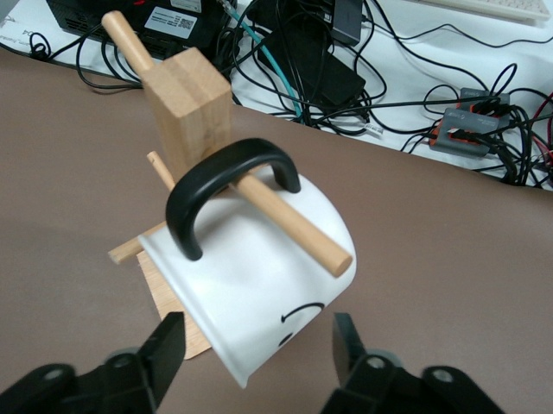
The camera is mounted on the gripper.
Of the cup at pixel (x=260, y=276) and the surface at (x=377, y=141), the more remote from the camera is the surface at (x=377, y=141).
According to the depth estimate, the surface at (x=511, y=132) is 59.2cm from the camera.
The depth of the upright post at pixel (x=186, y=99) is 12.2cm.
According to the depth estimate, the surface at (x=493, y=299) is 47.1cm from the camera.
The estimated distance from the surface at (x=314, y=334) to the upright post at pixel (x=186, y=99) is 36.6cm.
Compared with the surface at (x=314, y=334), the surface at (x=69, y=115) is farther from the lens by 7.3cm.
